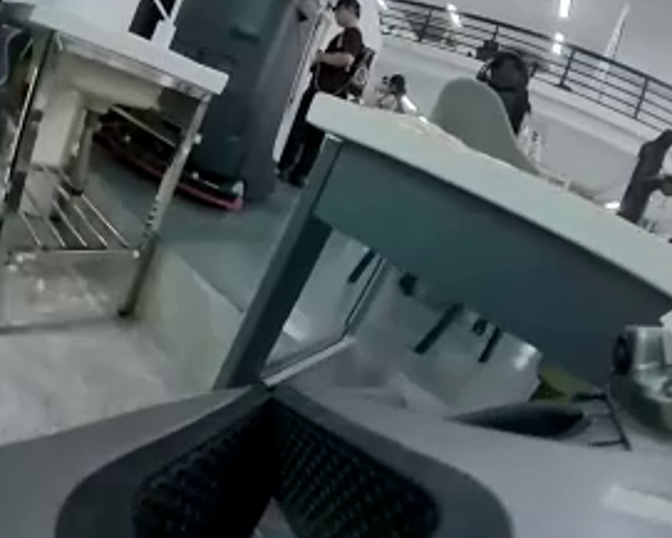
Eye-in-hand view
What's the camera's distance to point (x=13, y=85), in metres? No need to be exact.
About 1.25 metres

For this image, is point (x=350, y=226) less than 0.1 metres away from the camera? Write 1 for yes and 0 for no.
0

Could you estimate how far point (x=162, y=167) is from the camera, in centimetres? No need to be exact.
About 132 centimetres

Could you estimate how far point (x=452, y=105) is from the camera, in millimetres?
About 1071 millimetres

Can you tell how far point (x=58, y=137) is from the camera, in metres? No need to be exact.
About 1.12 metres

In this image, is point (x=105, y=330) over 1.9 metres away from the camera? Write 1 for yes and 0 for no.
0

